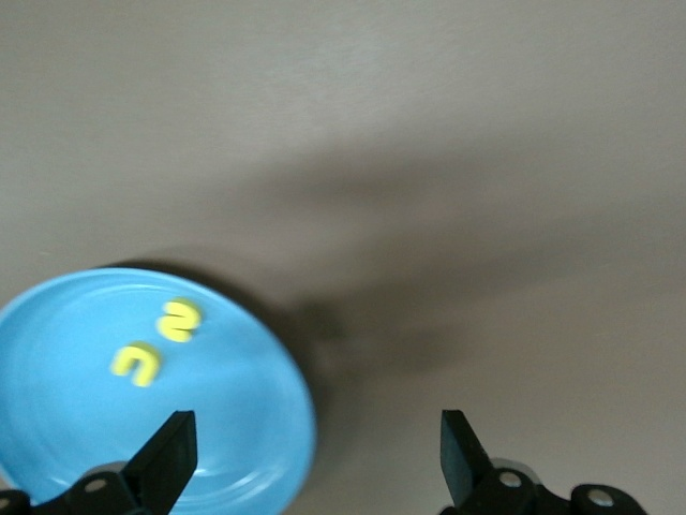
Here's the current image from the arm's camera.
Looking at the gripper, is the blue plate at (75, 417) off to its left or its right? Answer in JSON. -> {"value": "left"}
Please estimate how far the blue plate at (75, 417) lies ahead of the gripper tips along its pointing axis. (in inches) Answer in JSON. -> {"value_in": 3.7}
